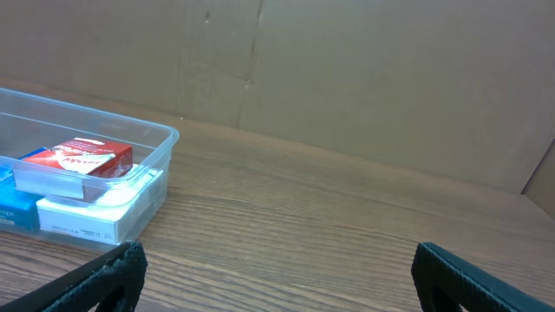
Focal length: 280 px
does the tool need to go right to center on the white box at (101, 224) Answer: No.
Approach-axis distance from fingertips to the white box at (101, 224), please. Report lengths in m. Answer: 0.147 m.
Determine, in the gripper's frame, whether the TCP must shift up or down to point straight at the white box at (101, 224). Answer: Down.
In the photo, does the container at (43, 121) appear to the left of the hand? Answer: Yes.
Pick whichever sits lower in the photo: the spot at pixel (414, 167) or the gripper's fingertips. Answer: The gripper's fingertips.
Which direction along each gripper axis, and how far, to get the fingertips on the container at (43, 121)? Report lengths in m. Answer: Left by 0.308 m, down by 0.042 m, forward by 0.279 m.
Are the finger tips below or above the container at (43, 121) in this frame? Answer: Below.
